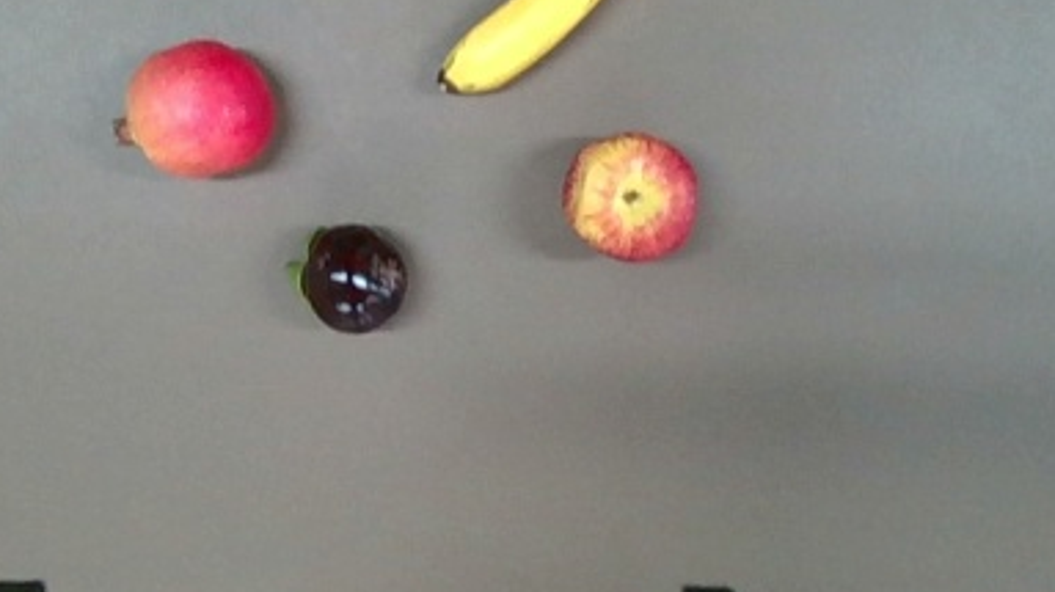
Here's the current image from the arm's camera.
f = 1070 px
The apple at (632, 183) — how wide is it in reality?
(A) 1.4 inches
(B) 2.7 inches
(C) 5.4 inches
B
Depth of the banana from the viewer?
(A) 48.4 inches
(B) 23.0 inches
B
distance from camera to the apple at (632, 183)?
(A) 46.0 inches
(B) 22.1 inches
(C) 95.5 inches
B
